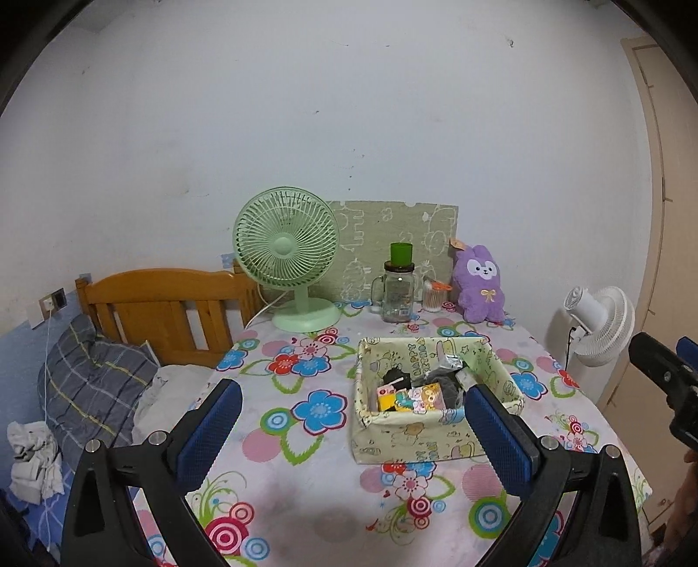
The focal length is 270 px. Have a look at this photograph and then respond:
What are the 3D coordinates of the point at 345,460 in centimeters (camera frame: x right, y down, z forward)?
(-0.8, 19.8, 30.0)

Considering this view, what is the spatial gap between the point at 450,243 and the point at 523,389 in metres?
0.45

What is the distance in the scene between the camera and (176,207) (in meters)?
0.67

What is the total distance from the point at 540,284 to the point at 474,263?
33.5 cm

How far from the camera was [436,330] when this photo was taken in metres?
0.61

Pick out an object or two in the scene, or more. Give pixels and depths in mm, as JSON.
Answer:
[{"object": "floral table", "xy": [305, 489], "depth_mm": 259}, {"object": "pale fabric storage box", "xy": [436, 440], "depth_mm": 264}, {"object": "purple plush bunny", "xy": [479, 283], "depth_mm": 636}, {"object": "green lid", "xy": [401, 254], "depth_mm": 603}, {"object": "green desk fan", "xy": [287, 257], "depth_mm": 503}, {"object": "toothpick jar", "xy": [433, 296], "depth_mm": 691}]

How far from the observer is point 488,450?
7.7 centimetres

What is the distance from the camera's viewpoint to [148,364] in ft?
2.40

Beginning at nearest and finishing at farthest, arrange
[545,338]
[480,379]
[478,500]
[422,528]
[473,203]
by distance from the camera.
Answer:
[422,528], [478,500], [480,379], [473,203], [545,338]

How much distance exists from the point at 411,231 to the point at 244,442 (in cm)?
64.0

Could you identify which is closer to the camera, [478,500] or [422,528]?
[422,528]

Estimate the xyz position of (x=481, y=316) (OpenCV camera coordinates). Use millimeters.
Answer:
(332, 31, 631)

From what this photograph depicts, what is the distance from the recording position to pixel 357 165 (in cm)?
64.4

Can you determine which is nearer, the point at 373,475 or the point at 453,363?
the point at 373,475

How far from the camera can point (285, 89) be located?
54.8 centimetres

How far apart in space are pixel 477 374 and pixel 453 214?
485mm

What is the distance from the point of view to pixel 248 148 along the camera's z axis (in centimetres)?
61.6

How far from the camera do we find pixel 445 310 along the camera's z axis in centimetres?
71.3
